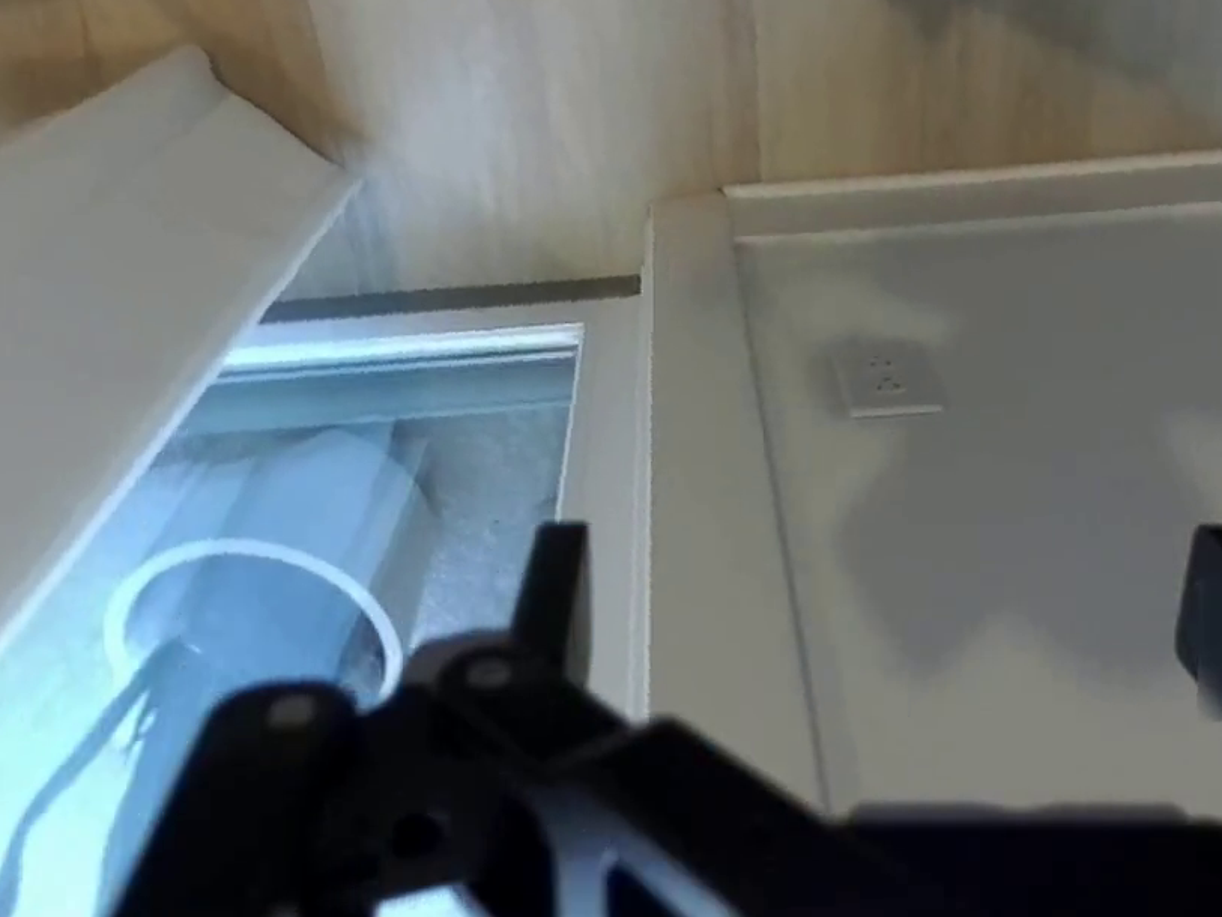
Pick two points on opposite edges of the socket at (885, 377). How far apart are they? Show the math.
Real span ≈ 8.0 cm
Edges: (833, 377), (937, 377)
Apparent span = 937 − 833 = 104 px
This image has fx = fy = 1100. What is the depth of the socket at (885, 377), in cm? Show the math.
Depth = focal length × real span ÷ apparent span = 1100 × 8.0 ÷ 104 = 84.6 cm
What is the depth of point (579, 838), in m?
0.093
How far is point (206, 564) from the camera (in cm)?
129.7
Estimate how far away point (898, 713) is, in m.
0.559
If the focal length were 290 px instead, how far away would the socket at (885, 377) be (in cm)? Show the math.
Depth = focal length × real span ÷ apparent span = 290 × 8.0 ÷ 104 = 22.3 cm
